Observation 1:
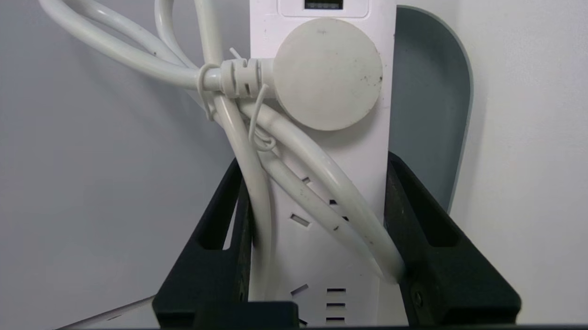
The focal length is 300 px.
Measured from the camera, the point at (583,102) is 0.123 meters away.
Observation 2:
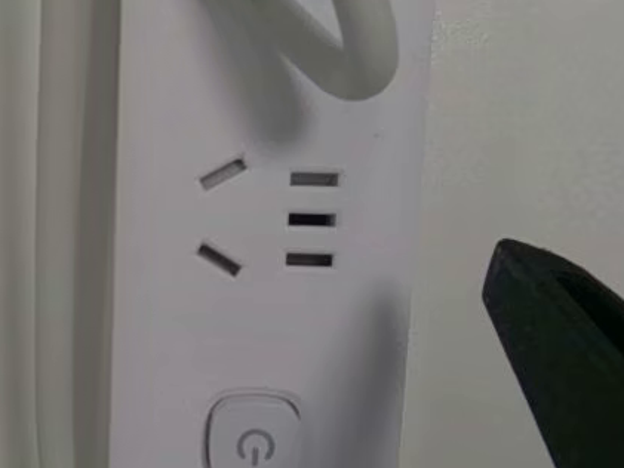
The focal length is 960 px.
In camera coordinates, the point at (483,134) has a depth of 0.193 meters.
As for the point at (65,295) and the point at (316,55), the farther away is the point at (65,295).
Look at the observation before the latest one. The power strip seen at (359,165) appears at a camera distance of 0.116 meters.
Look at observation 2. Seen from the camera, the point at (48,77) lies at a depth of 0.179 meters.
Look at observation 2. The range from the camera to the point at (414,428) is 0.197 meters.
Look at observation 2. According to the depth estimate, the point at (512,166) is 0.195 meters from the camera.
